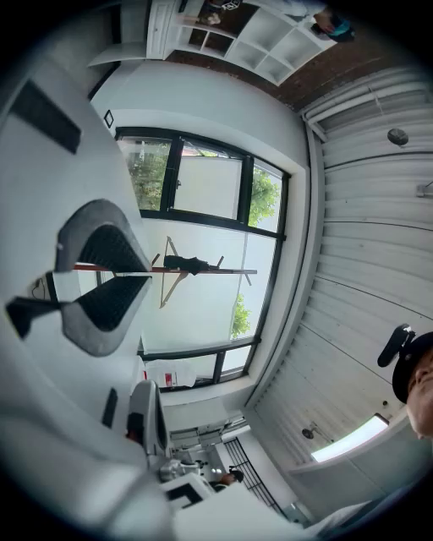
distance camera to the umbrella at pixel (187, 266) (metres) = 0.7
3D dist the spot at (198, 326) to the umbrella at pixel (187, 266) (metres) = 1.2
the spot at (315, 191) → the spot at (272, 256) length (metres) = 1.0
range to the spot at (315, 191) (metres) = 1.2
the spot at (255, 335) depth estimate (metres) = 2.0
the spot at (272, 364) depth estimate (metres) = 1.7
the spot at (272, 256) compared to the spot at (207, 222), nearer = spot at (207, 222)
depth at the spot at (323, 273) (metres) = 1.3
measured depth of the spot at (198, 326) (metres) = 1.6
